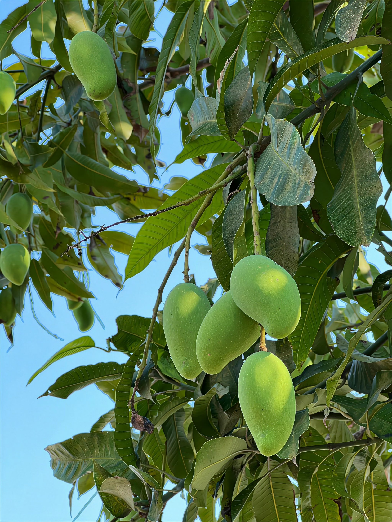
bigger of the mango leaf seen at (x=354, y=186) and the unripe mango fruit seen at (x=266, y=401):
The mango leaf.
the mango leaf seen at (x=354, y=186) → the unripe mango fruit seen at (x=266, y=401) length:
15.2 inches.
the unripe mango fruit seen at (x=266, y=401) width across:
2.2 inches.
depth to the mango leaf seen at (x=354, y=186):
39.7 inches.
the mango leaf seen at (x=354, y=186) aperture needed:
2.4 inches.
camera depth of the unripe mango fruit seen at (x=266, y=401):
29.3 inches.
